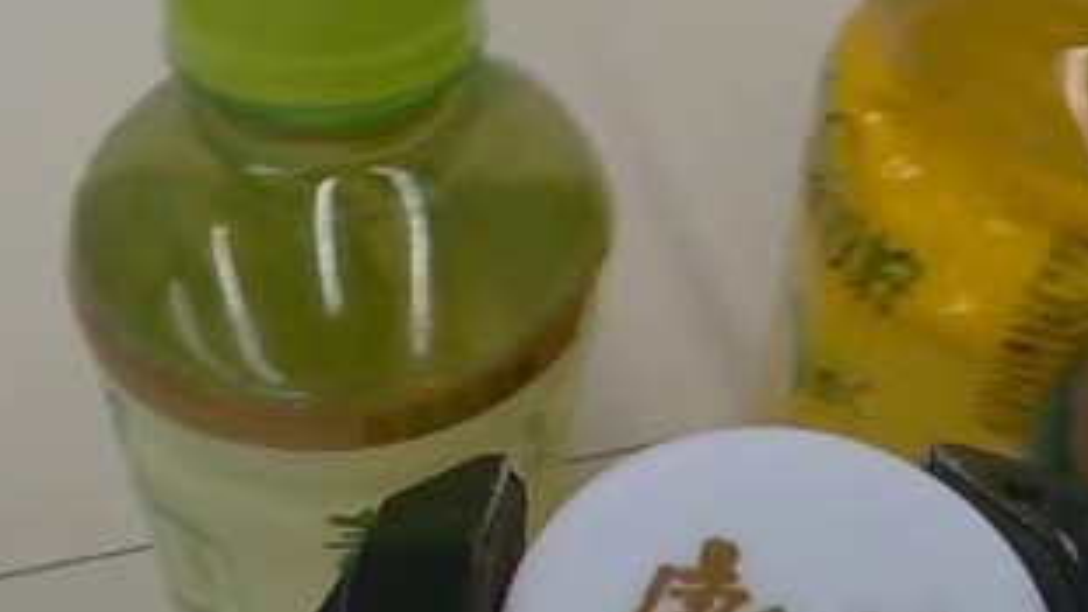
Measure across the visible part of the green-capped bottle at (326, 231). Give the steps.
Actual span: about 5.8 cm
Edge pixels: (77, 313), (586, 146)
Apparent span = sqrt((586 - 77)^2 + (313 - 146)^2) = 536 px
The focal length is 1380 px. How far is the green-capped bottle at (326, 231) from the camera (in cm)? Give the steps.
Depth = focal length * actual span / apparent span = 1380 * 5.8 / 536 = 14.9 cm
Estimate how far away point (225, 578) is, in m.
0.171
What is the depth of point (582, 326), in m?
0.157
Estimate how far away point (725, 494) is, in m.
0.081
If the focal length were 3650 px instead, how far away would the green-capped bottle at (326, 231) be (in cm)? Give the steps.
Depth = focal length * actual span / apparent span = 3650 * 5.8 / 536 = 39.5 cm
